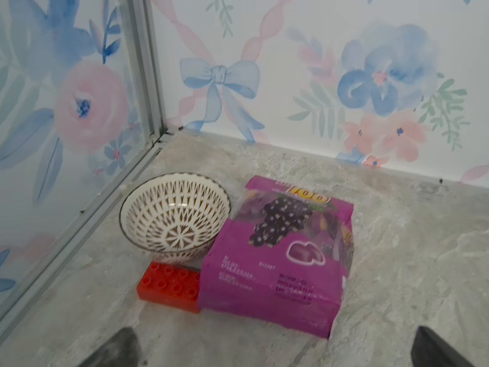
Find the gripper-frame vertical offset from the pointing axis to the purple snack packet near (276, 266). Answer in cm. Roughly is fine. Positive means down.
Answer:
10
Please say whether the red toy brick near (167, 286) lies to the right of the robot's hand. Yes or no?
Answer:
no
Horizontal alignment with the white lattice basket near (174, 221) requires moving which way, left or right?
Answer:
left
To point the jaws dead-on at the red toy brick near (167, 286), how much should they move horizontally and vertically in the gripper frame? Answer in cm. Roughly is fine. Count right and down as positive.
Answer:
-11, 13
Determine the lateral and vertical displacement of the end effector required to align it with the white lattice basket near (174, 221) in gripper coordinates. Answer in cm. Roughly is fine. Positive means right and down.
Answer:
-12, 11
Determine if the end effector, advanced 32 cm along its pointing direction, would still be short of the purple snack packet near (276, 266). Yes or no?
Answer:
no
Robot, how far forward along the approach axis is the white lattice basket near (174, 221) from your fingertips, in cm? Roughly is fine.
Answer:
22
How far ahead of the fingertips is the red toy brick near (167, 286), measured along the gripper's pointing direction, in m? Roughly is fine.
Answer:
0.15
